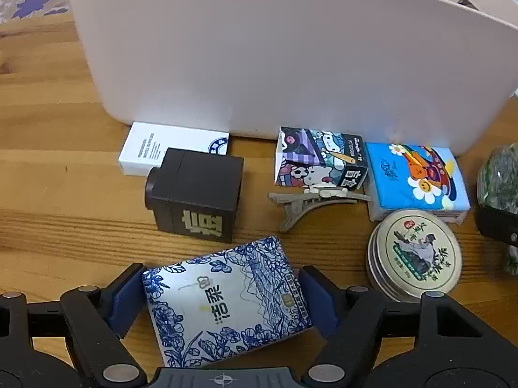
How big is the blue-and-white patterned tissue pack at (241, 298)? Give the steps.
True span ~ 6.0 cm
Edges: (152, 324), (298, 282)
Span in pixels = sqrt((298 - 152)**2 + (324 - 282)**2) = 152 px
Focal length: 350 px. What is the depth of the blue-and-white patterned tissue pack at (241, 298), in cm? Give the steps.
Depth = focal length * true span / span in pixels = 350 * 6.0 / 152 = 13.8 cm
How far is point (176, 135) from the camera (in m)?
0.201
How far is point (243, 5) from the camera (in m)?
0.131
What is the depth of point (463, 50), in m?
0.131
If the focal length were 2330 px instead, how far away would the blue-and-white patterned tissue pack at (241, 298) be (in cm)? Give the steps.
Depth = focal length * true span / span in pixels = 2330 * 6.0 / 152 = 92.0 cm
